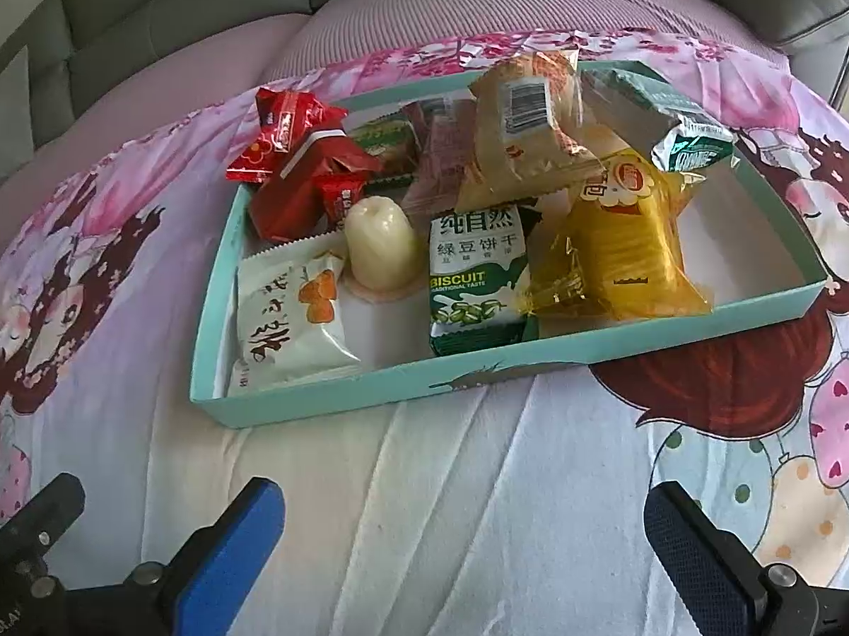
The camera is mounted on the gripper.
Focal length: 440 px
Listing the green biscuit pack and the yellow packet seen at x=620, y=247 by position from left to right, someone accidentally reversed the order. Which ended up first, the green biscuit pack or the yellow packet seen at x=620, y=247?
Answer: the yellow packet
If the green biscuit pack were nudged slightly to the left from the camera's view, would the green biscuit pack and the white packet seen at x=285, y=319 end up closer together or further apart?
Answer: closer together
Suppose the right side of the image were blacked out. Would the yellow packet seen at x=620, y=247 be hidden?
Answer: yes
